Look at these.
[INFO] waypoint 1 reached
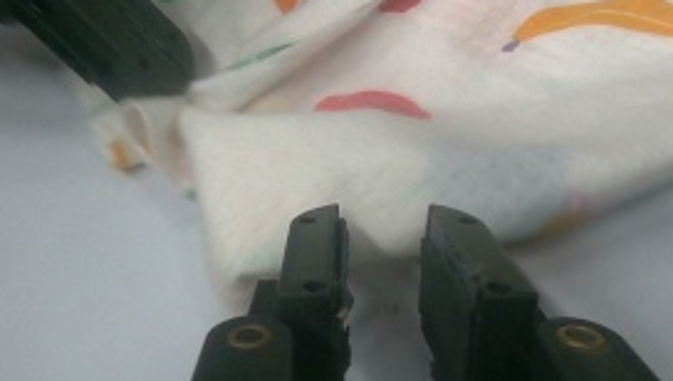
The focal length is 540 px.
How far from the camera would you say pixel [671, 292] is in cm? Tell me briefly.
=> 11.3 centimetres, roughly.
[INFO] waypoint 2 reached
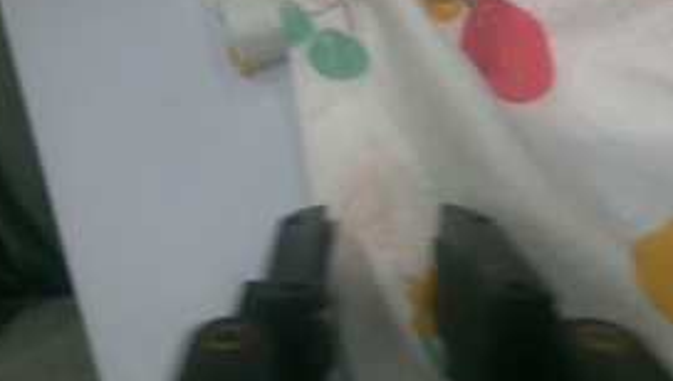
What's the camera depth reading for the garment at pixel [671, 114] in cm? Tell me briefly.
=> About 11.3 centimetres.
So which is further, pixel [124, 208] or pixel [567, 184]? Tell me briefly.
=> That's pixel [124, 208].
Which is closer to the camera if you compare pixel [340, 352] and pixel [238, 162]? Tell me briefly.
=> Pixel [340, 352] is nearer the lens.
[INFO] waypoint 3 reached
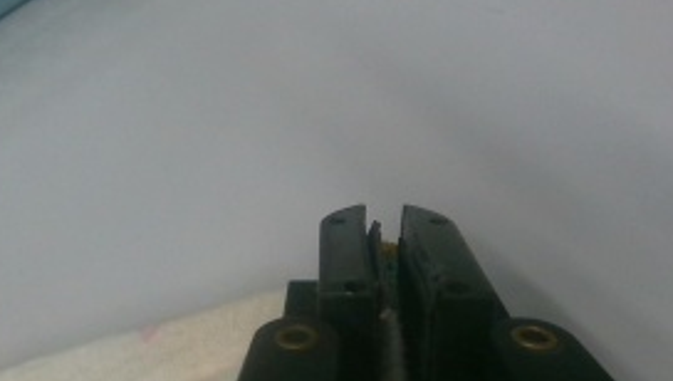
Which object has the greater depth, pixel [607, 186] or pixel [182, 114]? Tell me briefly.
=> Pixel [182, 114], by depth.
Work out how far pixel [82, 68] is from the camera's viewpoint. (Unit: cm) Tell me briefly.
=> Close to 19.2 centimetres.
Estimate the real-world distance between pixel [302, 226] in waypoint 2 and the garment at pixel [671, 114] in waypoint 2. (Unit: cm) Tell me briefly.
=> 8.1 centimetres
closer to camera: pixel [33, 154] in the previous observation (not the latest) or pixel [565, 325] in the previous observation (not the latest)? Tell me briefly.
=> Going with pixel [565, 325] in the previous observation (not the latest).
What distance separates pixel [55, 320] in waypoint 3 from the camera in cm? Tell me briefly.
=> Looks like 14.4 centimetres.
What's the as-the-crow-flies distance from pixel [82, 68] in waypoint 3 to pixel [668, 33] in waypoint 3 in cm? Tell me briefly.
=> Around 19.1 centimetres, point to point.
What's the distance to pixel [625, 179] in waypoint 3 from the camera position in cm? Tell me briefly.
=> That's 14.2 centimetres.
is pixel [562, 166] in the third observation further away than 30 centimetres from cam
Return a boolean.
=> false
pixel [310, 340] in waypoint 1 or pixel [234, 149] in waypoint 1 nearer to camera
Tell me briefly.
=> The nearer one is pixel [310, 340] in waypoint 1.
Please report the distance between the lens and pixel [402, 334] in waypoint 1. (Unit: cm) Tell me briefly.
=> Close to 11.5 centimetres.
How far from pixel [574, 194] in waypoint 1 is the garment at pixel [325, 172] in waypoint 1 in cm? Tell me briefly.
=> Around 4.9 centimetres.
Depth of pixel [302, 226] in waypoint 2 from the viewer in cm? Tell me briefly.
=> I'd say 9.5 centimetres.
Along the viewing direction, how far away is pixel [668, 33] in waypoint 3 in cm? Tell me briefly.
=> Around 16.3 centimetres.
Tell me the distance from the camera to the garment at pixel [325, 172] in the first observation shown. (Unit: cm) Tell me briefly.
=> Close to 11.6 centimetres.
